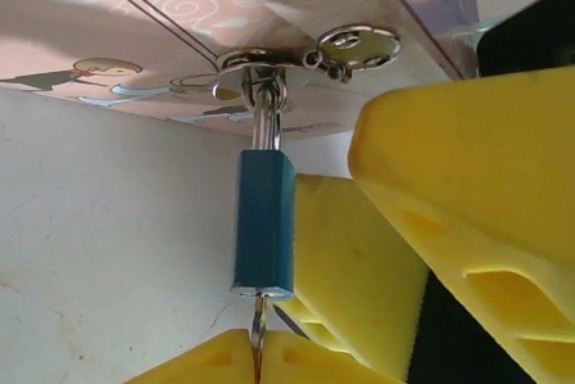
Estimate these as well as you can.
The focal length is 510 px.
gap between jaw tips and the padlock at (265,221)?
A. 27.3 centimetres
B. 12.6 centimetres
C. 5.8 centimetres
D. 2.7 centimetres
D
